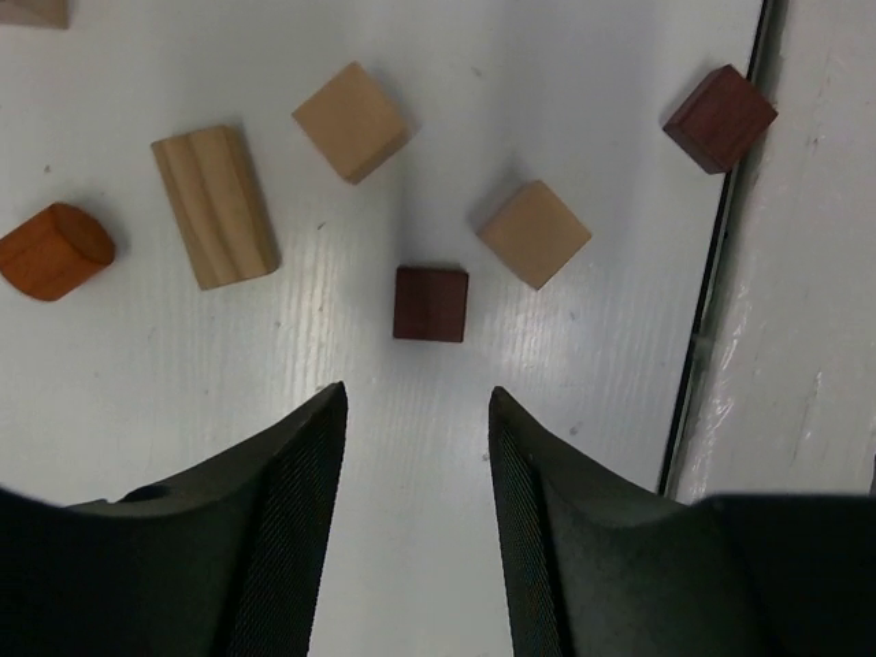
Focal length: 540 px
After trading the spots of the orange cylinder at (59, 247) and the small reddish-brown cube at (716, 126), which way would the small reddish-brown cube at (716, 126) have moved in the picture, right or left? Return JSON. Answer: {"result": "left"}
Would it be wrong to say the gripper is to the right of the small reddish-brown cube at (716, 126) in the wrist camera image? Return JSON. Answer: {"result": "yes"}
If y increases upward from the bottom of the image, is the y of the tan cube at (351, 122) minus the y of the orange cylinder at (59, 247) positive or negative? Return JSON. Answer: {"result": "positive"}
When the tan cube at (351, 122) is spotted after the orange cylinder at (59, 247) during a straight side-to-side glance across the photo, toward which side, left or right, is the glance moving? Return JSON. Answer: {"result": "right"}
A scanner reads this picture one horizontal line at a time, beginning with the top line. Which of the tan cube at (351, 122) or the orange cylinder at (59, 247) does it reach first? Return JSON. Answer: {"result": "the tan cube"}
